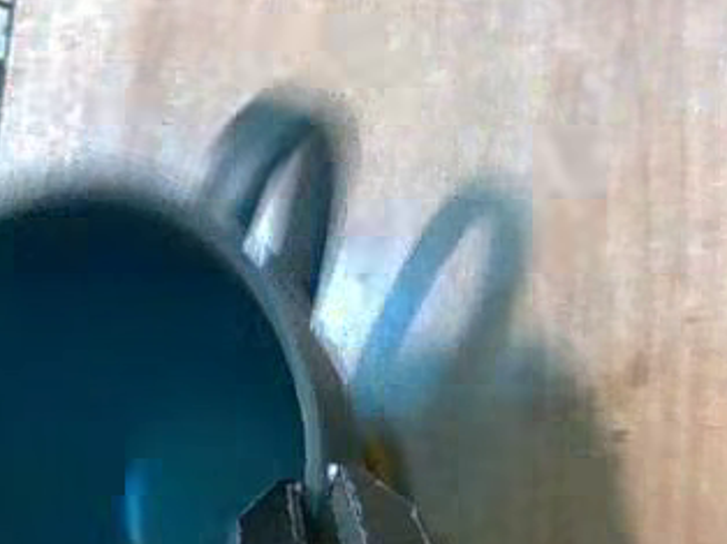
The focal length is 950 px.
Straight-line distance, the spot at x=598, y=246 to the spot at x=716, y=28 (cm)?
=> ~3.3 centimetres
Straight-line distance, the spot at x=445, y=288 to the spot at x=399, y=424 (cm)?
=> ~2.6 centimetres
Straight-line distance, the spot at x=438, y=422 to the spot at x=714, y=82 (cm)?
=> ~6.7 centimetres
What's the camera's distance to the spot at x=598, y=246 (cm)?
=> ~14.8 centimetres
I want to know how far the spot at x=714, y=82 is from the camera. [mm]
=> ~138 millimetres
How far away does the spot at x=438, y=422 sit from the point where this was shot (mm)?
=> ~165 millimetres
